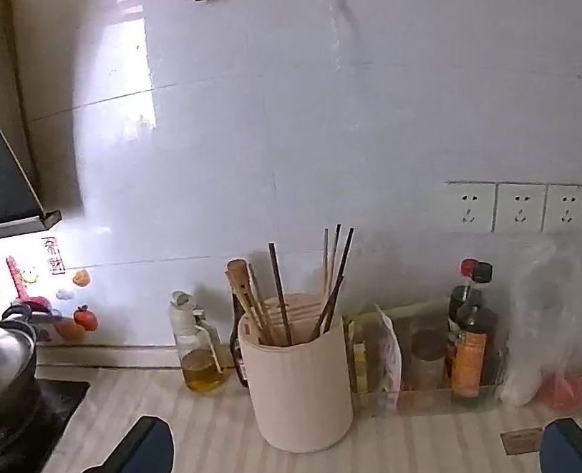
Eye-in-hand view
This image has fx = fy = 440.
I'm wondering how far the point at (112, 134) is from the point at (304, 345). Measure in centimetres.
Around 45.0 centimetres, point to point.

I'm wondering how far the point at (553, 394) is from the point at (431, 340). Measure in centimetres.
Around 21.5 centimetres, point to point.

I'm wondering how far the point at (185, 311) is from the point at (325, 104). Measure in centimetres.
Around 38.5 centimetres, point to point.

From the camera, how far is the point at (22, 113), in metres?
The camera is 0.656 metres from the point at (22, 113).

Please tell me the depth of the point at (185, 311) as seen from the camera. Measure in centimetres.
It's about 69.4 centimetres away.

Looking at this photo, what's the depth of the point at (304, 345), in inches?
I'd estimate 20.7 inches.

